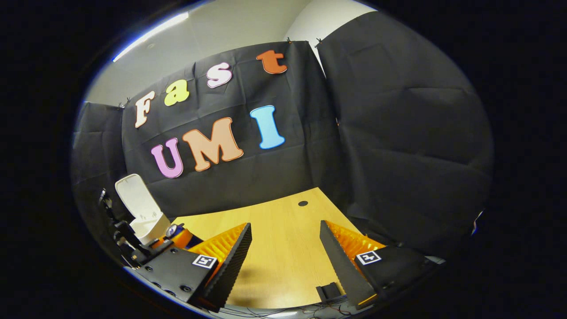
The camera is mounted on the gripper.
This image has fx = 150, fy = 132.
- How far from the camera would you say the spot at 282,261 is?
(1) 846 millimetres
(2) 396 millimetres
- 2
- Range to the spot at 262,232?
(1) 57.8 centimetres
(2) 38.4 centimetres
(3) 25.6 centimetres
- 1
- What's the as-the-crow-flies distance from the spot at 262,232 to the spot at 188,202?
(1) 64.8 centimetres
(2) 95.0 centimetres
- 1
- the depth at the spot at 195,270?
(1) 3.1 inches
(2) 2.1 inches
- 2
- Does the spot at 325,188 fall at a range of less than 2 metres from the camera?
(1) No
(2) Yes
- 2
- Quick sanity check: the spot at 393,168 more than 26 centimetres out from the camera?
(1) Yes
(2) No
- 1
